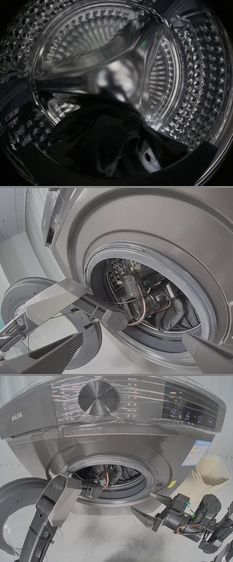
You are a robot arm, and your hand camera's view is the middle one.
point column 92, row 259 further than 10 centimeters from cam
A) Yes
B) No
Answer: A
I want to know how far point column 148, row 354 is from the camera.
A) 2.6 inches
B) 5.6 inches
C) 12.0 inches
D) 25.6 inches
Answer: C
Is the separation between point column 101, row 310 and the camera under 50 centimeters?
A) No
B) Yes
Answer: B
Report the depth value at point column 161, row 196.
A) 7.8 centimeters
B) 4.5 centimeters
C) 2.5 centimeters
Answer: A
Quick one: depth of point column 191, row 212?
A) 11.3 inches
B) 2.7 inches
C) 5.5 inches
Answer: B
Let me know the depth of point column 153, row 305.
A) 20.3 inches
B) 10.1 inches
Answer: B
